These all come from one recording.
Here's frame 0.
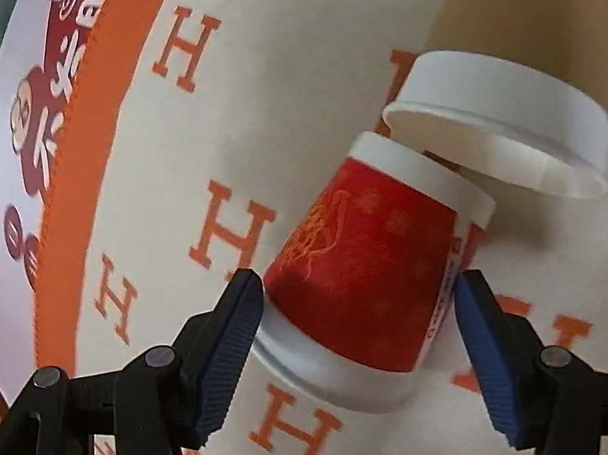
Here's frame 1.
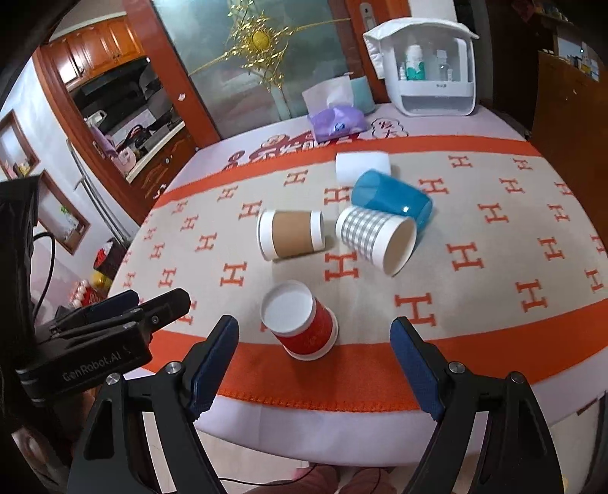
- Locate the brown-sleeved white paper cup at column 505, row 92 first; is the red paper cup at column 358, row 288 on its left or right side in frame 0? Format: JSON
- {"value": "left"}
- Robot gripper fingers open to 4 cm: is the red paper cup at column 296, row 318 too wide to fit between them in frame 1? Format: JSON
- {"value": true}
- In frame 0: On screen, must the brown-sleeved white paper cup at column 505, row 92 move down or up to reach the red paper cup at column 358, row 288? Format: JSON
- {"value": "down"}
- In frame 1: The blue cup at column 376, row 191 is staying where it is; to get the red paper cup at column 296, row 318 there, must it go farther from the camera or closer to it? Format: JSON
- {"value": "farther"}
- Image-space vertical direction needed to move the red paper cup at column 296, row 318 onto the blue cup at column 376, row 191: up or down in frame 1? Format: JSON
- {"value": "up"}
